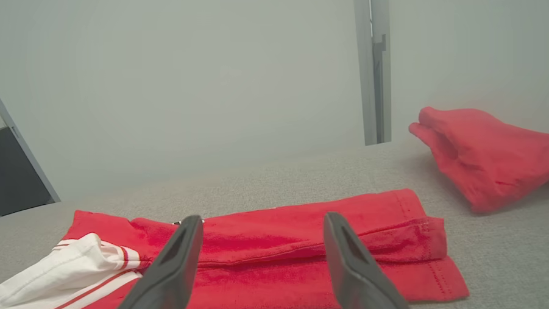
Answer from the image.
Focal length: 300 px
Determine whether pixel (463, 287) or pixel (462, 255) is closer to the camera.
I'd say pixel (463, 287).

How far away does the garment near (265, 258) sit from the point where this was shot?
Depth: 24.6 centimetres.

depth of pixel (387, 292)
7.3 centimetres or so.

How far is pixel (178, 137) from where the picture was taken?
Roughly 79.8 centimetres.

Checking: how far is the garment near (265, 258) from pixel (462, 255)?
About 16.0 centimetres, straight-line.

